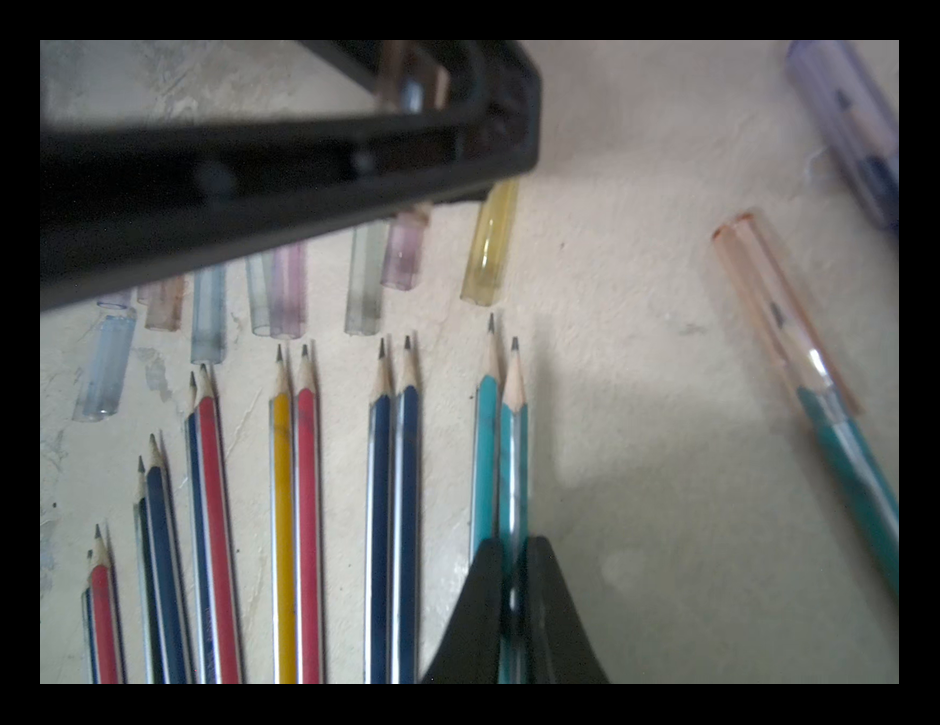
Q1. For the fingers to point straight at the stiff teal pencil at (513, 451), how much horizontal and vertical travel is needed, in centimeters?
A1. 0.1 centimeters to the left / 2.0 centimeters up

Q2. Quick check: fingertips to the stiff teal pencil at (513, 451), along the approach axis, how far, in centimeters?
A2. 1.9 centimeters

